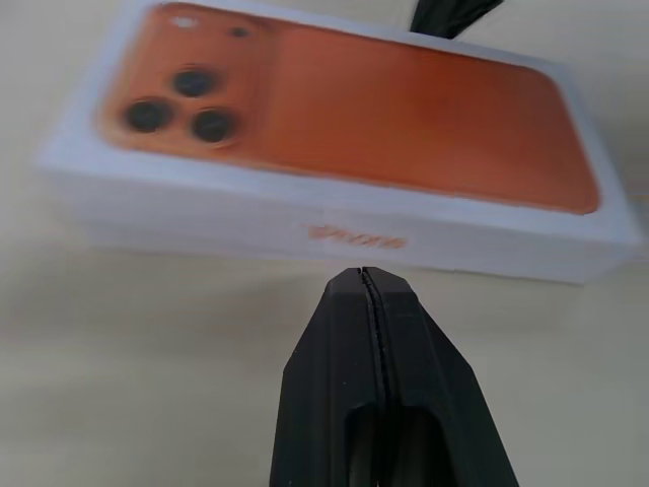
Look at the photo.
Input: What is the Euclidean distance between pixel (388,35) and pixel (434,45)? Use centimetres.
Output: The distance is about 1.9 centimetres.
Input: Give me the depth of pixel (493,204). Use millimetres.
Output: Estimated at 120 millimetres.
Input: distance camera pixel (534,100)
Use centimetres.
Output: 15.0 centimetres.
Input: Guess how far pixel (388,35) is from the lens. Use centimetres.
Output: It's roughly 15.1 centimetres from the lens.
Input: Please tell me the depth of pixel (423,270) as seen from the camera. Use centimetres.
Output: It's 14.2 centimetres away.
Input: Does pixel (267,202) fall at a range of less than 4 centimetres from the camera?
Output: no
